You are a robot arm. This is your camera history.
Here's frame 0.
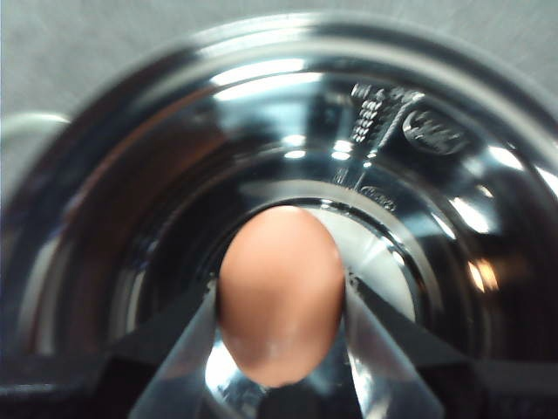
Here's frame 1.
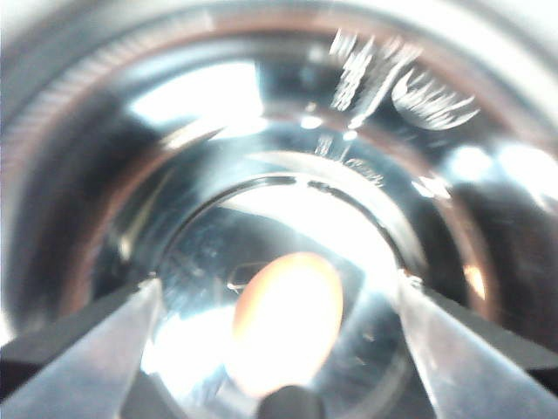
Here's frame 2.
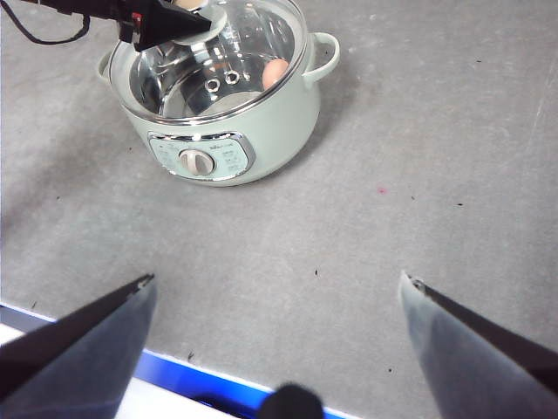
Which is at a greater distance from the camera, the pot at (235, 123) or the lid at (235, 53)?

lid

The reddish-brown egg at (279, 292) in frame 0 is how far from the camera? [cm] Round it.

11

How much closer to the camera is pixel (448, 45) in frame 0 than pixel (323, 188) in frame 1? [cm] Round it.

5

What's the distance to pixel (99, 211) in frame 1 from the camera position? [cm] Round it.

15

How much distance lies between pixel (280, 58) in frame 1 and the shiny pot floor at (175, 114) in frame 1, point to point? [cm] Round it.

4

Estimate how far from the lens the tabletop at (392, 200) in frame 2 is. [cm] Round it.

47

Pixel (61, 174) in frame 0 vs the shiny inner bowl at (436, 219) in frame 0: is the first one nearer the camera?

yes

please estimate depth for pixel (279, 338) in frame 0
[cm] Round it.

11

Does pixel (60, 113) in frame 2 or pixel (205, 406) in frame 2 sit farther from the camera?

pixel (60, 113) in frame 2

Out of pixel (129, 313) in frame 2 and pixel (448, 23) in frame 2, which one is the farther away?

pixel (448, 23) in frame 2

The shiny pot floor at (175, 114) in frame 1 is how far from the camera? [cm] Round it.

14

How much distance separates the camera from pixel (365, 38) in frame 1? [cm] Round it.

13

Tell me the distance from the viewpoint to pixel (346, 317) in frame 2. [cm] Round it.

41

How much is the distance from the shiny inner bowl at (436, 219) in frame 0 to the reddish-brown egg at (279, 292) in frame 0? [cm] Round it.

13

